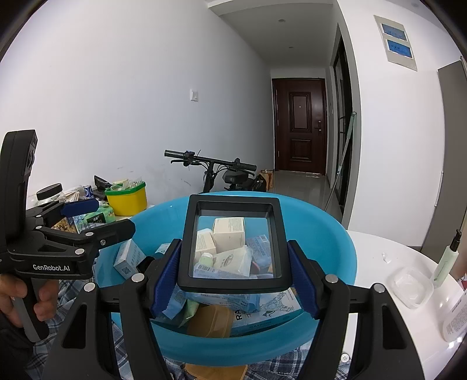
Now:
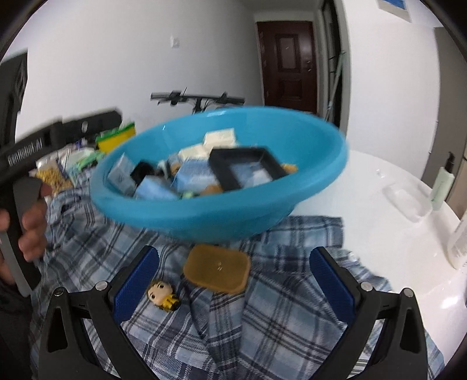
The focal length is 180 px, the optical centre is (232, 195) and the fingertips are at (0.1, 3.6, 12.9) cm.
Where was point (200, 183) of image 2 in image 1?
[207, 297]
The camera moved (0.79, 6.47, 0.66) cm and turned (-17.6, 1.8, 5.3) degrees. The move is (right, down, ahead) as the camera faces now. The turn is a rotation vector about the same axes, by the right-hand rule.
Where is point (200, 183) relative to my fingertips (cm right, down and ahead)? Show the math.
Match in image 1: (207, 297)
Lens distortion: too large to triangulate
Depth by eye ~ 17.3 cm
Right of the camera = (x - centre x) * depth / focal length = (200 - 232) * 17.3 / 180 = -3.1 cm
Down from the camera = (y - centre y) * depth / focal length = (183 - 195) * 17.3 / 180 = -1.2 cm
From the fingertips = (right, down, depth) - fingertips = (-3.1, -1.2, 17.3) - (0.1, 3.6, 12.9) = (-3.2, -4.8, 4.4) cm
Would closing now pinch that exact spot? no
